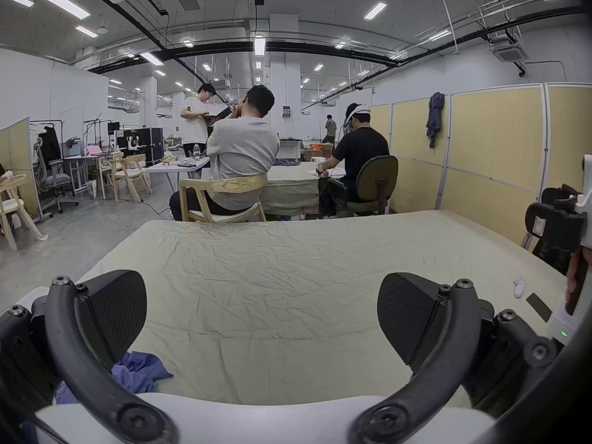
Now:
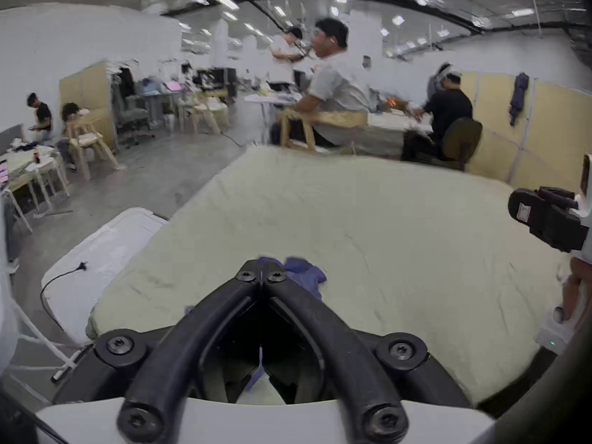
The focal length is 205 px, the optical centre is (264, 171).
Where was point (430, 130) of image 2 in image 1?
[343, 174]
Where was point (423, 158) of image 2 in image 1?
[340, 203]
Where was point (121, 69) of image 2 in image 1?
[46, 129]
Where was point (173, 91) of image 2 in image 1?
[94, 156]
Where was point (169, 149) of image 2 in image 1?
[90, 218]
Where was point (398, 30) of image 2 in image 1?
[321, 75]
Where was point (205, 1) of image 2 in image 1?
[135, 57]
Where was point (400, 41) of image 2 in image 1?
[323, 86]
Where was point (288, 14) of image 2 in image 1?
[213, 70]
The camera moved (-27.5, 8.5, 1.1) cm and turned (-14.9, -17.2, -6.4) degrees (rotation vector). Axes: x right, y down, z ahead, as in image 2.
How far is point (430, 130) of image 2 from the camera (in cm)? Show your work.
In image 1: (343, 174)
Lens distortion: too large to triangulate
Depth ≈ 138.6 cm
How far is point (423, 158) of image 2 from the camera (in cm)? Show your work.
In image 1: (340, 203)
Lens distortion: too large to triangulate
Depth ≈ 148.4 cm
